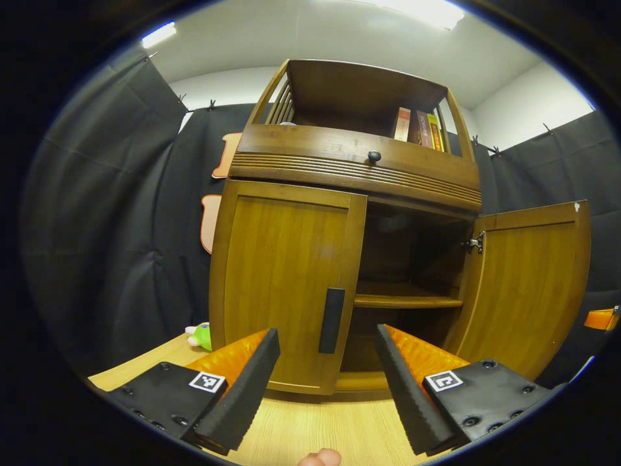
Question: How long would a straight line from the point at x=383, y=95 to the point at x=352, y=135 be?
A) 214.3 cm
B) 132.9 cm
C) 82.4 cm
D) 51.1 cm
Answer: D)

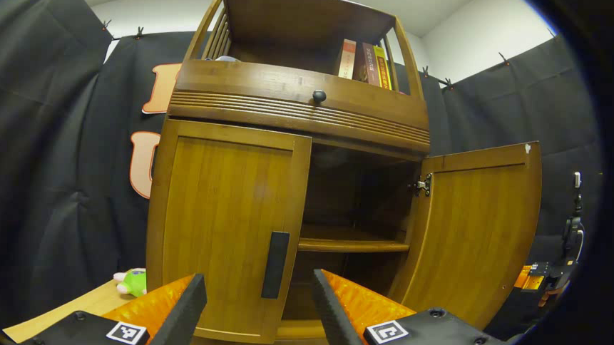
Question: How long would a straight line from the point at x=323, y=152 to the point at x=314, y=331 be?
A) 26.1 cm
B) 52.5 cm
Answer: B)

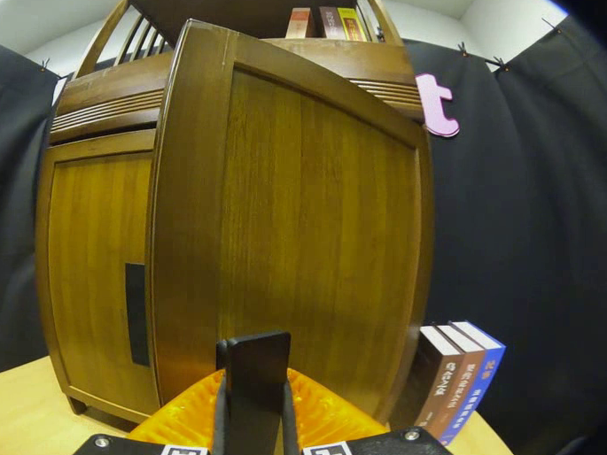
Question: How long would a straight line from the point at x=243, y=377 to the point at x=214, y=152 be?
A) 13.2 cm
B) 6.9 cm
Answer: A)

